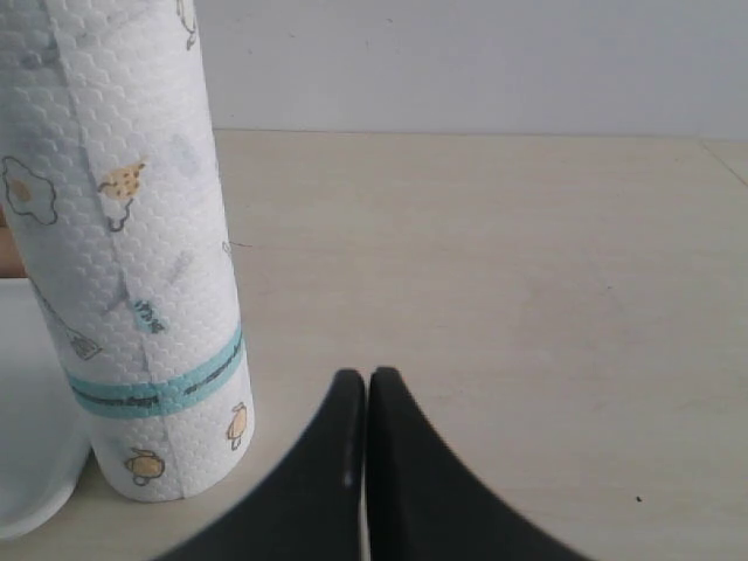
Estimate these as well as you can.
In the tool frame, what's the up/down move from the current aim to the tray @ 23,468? down by 0.134 meters
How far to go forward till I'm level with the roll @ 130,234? around 0.099 meters
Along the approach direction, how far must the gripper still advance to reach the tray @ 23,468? around 0.142 meters
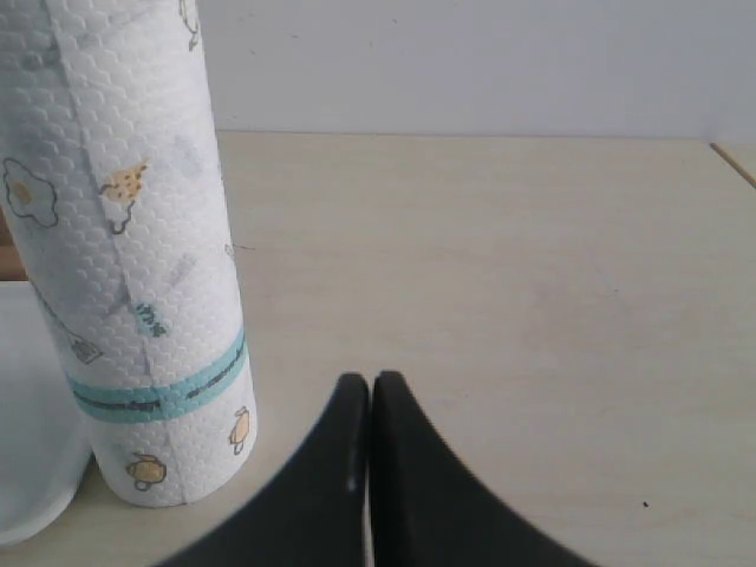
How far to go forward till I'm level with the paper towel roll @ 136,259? around 0.101 meters
